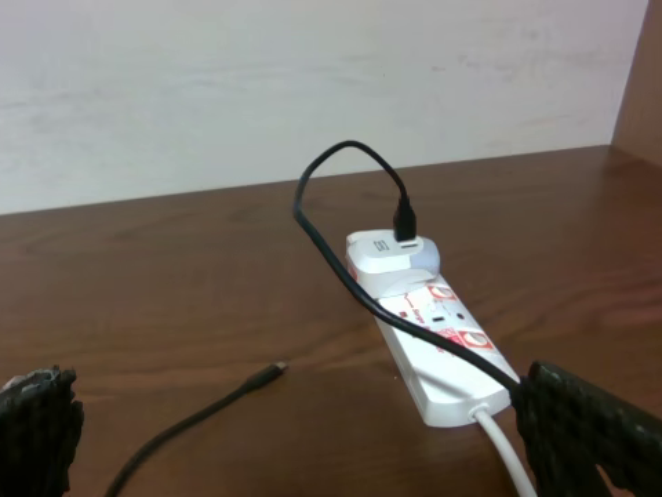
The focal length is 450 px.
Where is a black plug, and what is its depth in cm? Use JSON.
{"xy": [406, 218], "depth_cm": 33.8}
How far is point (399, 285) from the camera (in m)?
0.337
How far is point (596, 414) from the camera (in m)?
0.073
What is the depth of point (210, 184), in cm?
59.8
